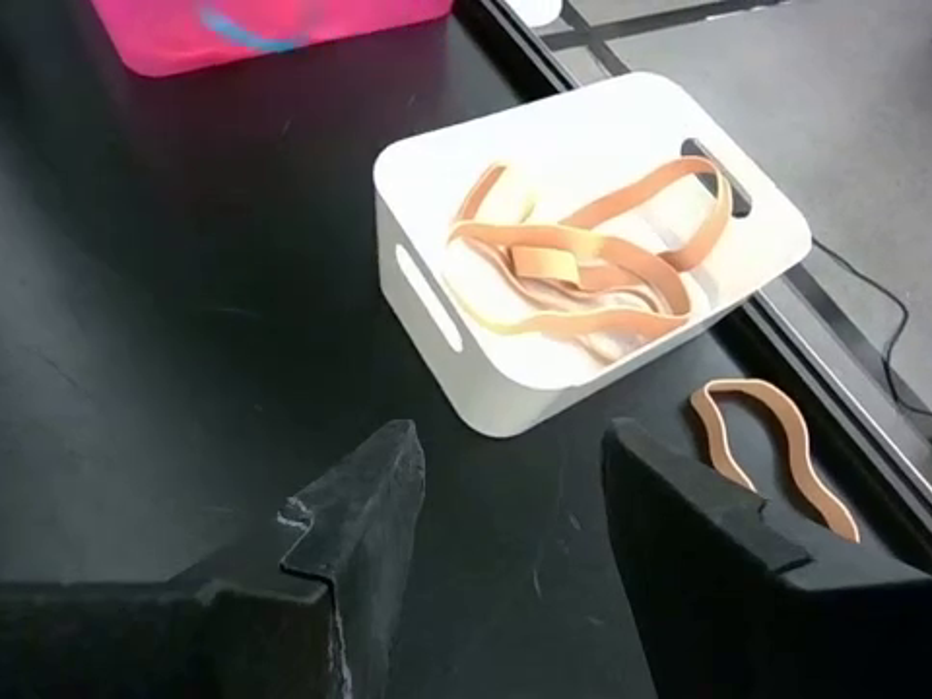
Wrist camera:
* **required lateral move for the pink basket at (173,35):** left
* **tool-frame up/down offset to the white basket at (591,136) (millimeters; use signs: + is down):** -41
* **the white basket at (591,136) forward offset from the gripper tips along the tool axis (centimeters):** 28
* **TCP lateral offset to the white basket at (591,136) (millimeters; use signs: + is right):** 63
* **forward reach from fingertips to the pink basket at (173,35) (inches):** 13
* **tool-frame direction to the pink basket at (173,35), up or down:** up
